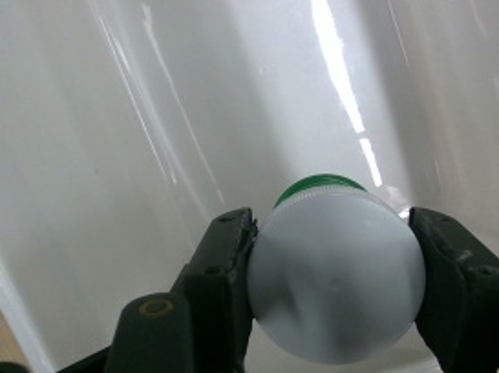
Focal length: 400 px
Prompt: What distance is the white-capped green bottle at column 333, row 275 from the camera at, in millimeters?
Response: Maybe 86 millimeters.

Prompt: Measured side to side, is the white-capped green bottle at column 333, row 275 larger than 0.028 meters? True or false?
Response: True

